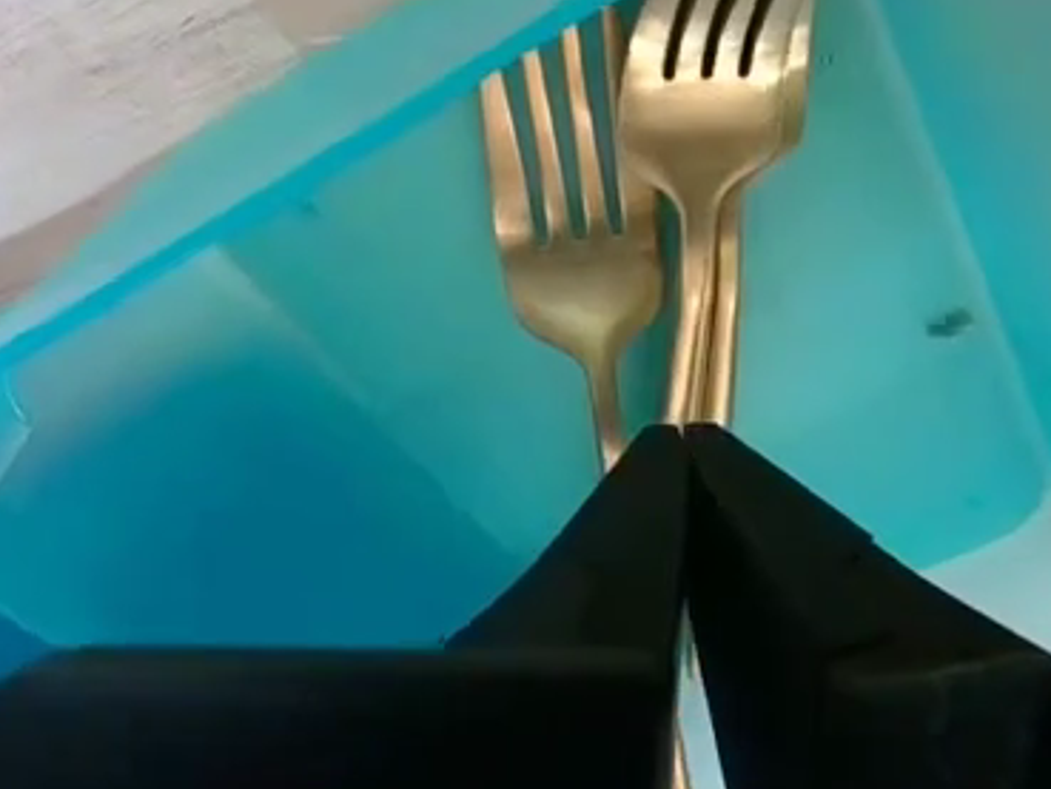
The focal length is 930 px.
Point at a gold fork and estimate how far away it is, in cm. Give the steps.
Position in the image: (585, 266)
Opposite edges: (502, 266), (657, 231)
Size in the image = √((657 - 502)² + (266 - 231)²) = 159 px
Real size ≈ 2.6 cm
Distance from the camera = focal length · real size / size in the image = 930 · 2.6 / 159 = 15.2 cm
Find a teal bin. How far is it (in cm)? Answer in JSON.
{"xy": [249, 448], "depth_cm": 15.6}
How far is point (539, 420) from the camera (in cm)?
18.0
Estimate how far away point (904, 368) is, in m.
0.179
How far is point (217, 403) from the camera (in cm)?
15.4
